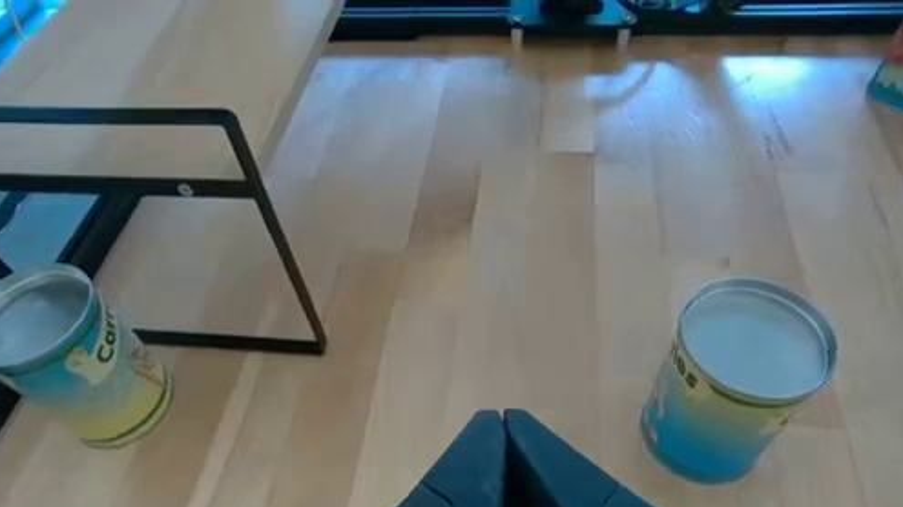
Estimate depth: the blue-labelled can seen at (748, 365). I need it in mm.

264 mm

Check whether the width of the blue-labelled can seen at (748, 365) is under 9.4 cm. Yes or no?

yes

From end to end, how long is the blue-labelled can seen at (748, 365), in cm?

11.1 cm

